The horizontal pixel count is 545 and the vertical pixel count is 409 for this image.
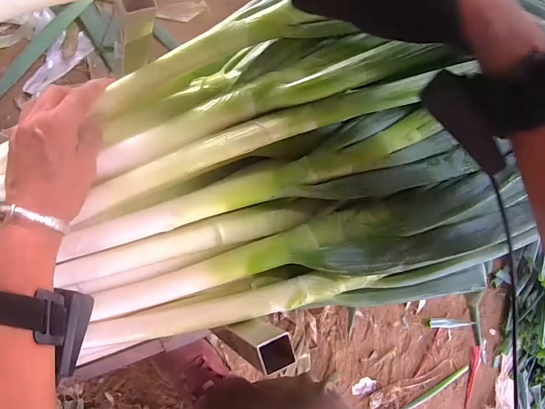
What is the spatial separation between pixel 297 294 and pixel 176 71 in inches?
8.21

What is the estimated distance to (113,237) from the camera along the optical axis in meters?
0.293

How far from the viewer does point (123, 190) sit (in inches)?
11.23

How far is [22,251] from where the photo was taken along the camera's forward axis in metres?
0.206

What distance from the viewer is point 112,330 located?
0.996 ft

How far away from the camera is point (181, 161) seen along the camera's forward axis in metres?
0.290

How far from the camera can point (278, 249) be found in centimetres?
30.8

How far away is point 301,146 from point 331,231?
7.2cm

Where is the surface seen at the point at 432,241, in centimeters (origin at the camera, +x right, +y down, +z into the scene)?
(13.7, 2.9, 30.5)

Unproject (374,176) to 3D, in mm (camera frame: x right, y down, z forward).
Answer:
(87, -23, 315)

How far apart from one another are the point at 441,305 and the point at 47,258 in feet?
3.156

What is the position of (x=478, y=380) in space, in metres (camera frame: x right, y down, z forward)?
(0.672, 0.511, 0.972)

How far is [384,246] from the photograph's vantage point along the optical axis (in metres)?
0.305

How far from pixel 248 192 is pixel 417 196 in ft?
0.478

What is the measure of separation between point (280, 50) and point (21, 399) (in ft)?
1.070

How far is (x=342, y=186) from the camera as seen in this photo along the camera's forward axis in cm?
31.4

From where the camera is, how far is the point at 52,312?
8.20 inches
